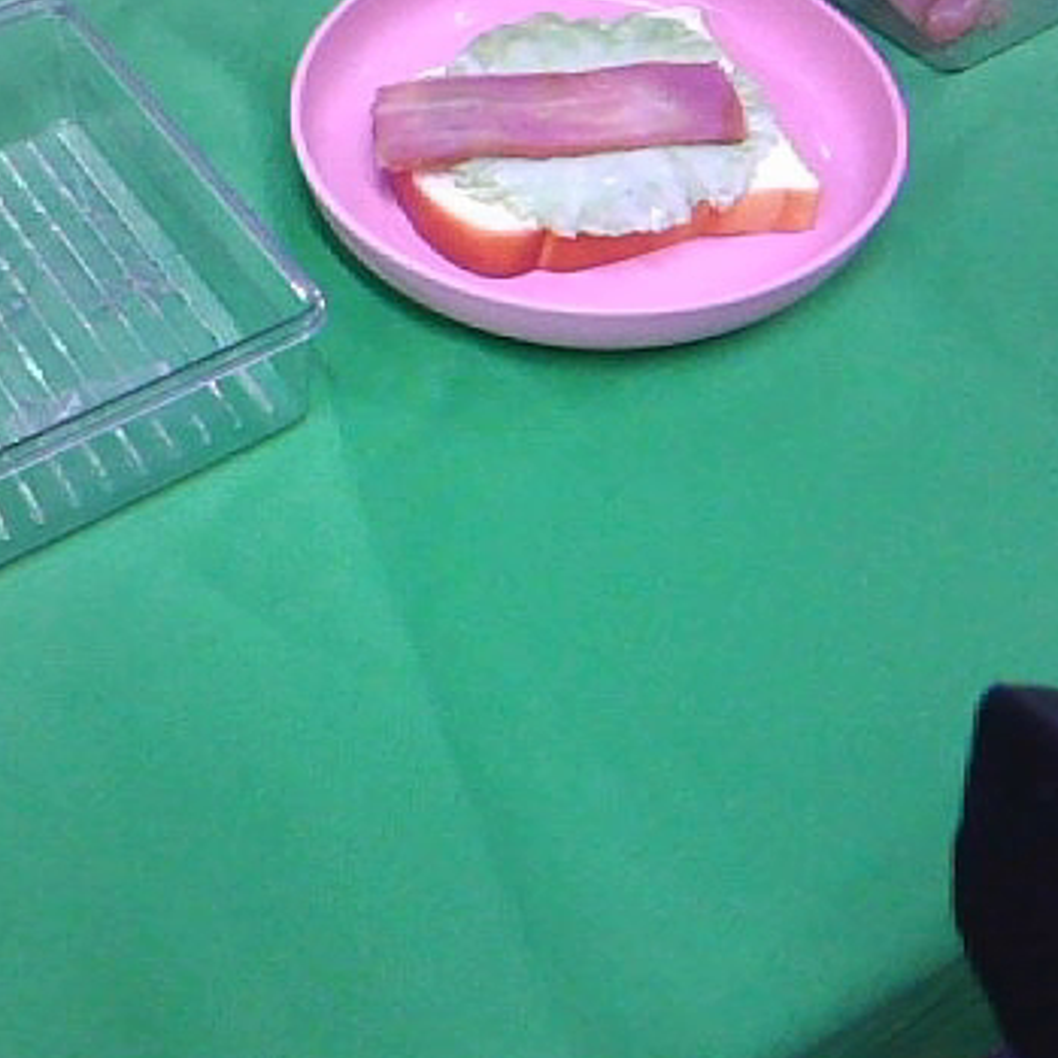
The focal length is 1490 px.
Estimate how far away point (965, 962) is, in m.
0.363
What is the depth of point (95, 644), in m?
0.413
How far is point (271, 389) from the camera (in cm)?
44.3
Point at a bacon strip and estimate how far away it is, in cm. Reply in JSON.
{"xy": [438, 122], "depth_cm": 50.7}
